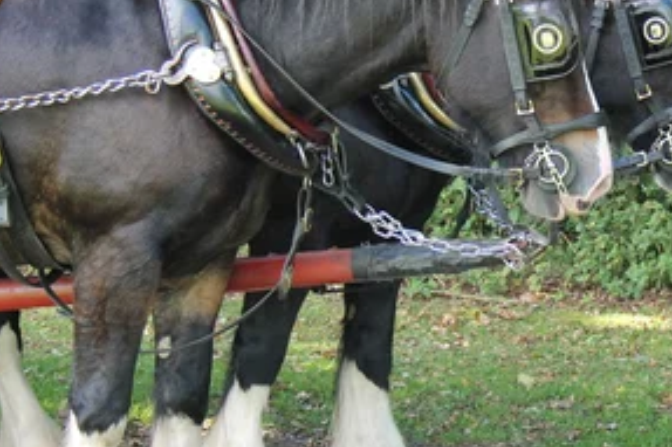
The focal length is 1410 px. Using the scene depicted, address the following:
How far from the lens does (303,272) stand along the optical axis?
4.40 metres

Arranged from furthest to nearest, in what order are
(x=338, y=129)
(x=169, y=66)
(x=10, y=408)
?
(x=10, y=408)
(x=338, y=129)
(x=169, y=66)

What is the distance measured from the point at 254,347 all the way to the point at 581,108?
1637 mm

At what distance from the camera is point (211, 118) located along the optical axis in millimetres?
3827

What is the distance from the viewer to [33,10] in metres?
3.97

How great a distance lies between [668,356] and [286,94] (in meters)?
4.98

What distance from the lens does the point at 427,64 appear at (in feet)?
13.2

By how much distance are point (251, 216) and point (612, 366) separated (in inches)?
176

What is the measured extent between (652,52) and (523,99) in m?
0.55

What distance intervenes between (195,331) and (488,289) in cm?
612

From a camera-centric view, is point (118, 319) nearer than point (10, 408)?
Yes

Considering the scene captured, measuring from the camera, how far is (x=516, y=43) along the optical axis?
12.6 ft

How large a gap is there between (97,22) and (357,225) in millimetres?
1443

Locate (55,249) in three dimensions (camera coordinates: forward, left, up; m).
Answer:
(4.10, 0.79, -0.07)

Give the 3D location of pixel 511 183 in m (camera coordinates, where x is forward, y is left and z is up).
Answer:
(4.09, -0.51, 0.12)

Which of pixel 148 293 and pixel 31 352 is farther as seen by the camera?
pixel 31 352

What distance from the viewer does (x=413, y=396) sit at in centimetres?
722

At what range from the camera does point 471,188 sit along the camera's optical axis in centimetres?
478

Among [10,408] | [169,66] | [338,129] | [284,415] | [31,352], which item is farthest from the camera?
[31,352]

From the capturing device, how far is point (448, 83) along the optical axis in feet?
13.0

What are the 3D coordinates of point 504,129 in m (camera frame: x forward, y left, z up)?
(3.93, -0.47, 0.26)

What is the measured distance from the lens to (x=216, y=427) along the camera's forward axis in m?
5.07
